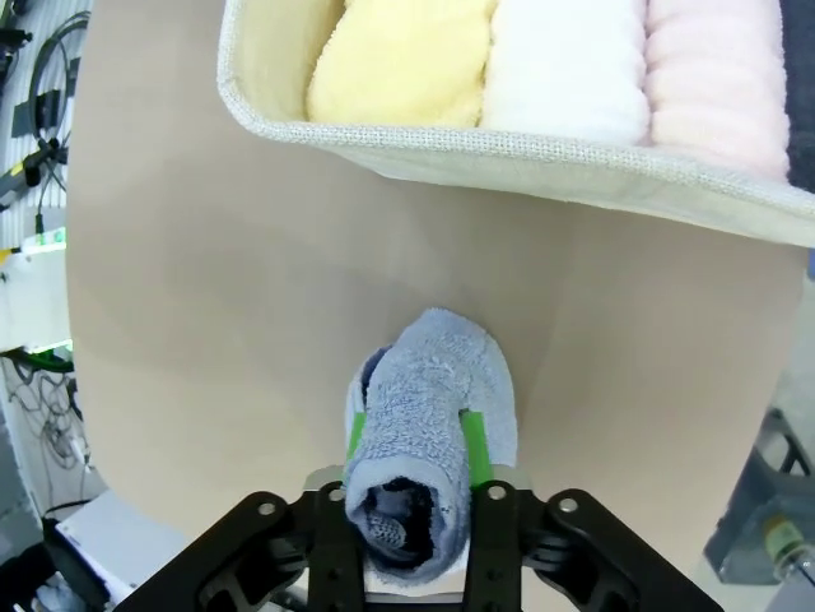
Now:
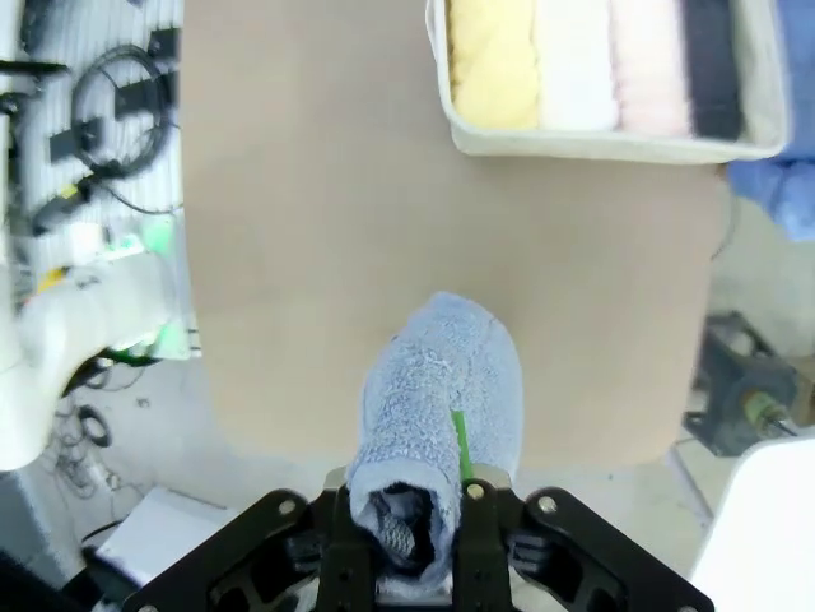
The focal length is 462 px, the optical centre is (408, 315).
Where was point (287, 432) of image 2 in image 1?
[153, 502]
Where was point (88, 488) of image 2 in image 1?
[69, 460]
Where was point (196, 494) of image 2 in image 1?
hidden
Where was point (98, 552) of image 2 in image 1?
[58, 527]
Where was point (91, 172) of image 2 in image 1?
[37, 150]
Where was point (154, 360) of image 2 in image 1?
[74, 368]
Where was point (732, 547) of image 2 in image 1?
out of view
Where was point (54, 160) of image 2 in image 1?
[14, 131]
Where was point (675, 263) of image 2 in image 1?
[717, 406]
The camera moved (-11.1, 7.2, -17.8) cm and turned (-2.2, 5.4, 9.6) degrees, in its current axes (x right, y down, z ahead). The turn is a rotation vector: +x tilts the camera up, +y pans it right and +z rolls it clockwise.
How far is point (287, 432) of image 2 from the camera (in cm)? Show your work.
In image 1: (153, 502)
Lens distortion: too large to triangulate
Depth ≈ 55.9 cm
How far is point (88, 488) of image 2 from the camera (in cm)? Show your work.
In image 1: (69, 460)
Lens distortion: too large to triangulate
Depth ≈ 195.1 cm
